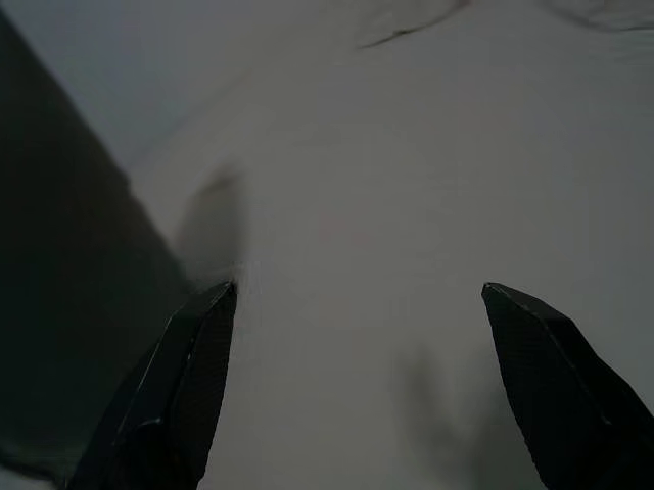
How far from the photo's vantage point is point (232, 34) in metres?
0.84

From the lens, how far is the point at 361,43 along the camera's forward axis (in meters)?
0.74

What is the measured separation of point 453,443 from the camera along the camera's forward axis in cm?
24.3

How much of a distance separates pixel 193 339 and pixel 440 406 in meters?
0.23

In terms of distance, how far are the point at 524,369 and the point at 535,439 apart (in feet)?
0.04

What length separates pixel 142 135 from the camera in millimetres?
908

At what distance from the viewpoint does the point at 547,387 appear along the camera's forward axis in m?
0.08

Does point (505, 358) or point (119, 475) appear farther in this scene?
point (505, 358)

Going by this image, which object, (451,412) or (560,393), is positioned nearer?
(560,393)

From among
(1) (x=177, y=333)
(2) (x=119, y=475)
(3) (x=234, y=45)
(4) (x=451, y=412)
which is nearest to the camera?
(2) (x=119, y=475)

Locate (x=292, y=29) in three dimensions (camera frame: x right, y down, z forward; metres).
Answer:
(-0.069, -0.430, 0.860)

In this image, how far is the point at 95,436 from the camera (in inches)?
2.45

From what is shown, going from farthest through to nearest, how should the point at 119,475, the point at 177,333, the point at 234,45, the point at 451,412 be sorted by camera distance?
the point at 234,45
the point at 451,412
the point at 177,333
the point at 119,475

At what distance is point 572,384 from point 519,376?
0.065 ft

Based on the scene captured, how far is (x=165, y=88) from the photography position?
86.7 cm

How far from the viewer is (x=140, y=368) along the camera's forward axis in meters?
0.07

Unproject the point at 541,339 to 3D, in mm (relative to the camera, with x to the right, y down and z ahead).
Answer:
(43, 21, 82)

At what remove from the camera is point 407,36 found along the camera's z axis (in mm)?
644

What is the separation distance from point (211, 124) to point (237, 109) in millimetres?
67

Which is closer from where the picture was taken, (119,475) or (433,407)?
(119,475)

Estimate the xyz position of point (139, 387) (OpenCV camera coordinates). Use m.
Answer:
(-0.031, 0.025, 0.069)

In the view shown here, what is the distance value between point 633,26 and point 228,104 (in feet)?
2.28
